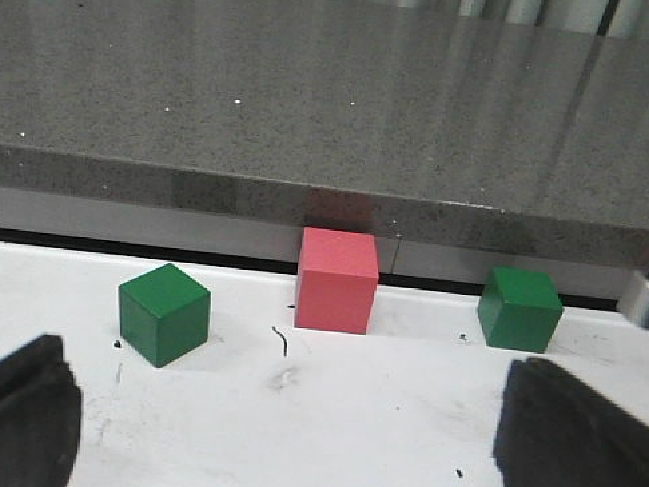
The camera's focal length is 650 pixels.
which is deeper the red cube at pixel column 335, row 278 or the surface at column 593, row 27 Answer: surface at column 593, row 27
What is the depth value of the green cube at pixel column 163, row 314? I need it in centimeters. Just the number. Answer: 45.1
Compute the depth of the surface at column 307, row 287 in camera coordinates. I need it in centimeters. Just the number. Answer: 50.9
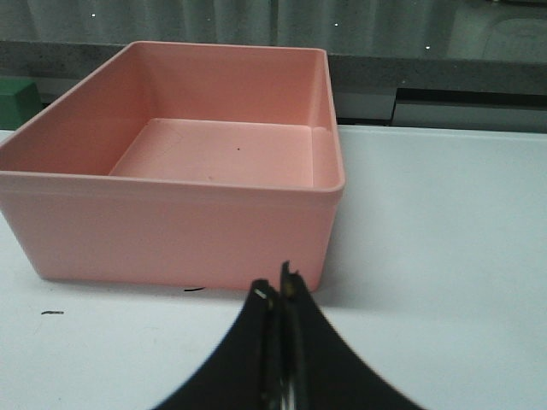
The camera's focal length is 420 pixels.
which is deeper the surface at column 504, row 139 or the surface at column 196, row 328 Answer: surface at column 504, row 139
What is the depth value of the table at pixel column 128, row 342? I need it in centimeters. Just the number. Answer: 28.4
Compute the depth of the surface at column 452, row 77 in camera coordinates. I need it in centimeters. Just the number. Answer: 53.2
